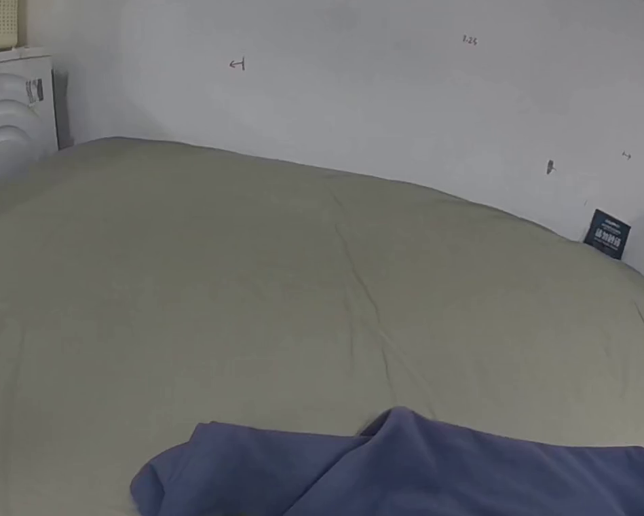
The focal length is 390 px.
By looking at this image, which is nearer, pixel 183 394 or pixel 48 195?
pixel 183 394

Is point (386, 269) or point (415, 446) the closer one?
point (415, 446)

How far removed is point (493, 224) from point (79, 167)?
1.010 meters

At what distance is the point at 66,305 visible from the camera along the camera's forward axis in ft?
1.151

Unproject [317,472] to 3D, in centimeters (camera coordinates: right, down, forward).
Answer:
(0.1, 14.0, 22.7)

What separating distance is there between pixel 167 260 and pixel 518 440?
0.443 m

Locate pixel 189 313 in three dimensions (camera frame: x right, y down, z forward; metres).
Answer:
(-0.135, 0.054, 0.376)

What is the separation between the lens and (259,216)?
0.643m

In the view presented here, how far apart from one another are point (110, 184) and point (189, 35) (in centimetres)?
65.3

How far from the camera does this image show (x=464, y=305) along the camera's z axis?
0.505 meters

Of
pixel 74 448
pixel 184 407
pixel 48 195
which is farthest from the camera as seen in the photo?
pixel 48 195

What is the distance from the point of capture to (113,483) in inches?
7.69

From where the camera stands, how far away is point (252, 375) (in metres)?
0.315

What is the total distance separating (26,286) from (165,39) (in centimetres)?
102.3

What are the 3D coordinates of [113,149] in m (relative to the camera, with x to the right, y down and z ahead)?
(-0.565, -0.339, 0.975)

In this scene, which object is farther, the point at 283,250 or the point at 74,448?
the point at 283,250

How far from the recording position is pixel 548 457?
286 mm

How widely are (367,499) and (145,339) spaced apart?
0.800 feet

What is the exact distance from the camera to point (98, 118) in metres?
1.178

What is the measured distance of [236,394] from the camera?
293mm

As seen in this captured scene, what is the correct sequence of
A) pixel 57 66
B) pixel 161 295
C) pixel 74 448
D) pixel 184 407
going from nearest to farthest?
pixel 74 448 < pixel 184 407 < pixel 161 295 < pixel 57 66

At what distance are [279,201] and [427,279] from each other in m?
0.319

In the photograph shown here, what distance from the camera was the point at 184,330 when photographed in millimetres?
350
